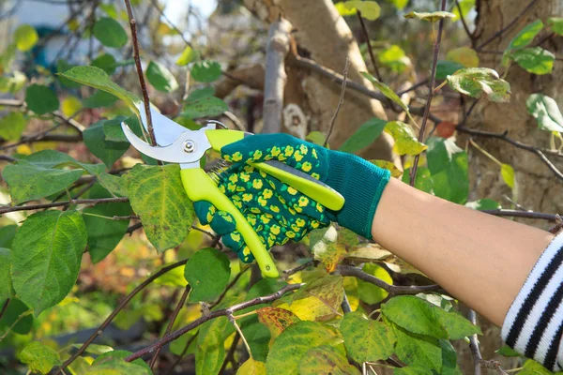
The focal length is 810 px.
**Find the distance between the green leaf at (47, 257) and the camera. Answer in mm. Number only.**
636

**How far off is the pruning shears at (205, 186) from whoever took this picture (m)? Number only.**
0.698

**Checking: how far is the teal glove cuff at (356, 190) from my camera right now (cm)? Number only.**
72.1

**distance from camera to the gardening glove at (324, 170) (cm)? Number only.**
72.4

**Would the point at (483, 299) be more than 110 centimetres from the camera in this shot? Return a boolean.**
false

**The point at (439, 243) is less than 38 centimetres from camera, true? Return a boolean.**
false

